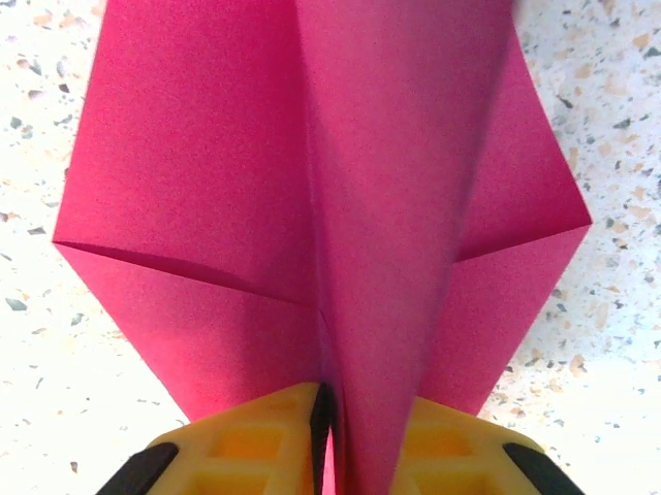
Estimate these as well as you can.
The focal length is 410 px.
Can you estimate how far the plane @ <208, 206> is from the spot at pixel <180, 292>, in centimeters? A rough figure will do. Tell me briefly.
My estimate is 2cm.
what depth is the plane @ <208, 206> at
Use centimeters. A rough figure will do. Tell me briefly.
Roughly 8cm.
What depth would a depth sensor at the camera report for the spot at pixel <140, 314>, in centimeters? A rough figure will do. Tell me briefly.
It's 8cm away.
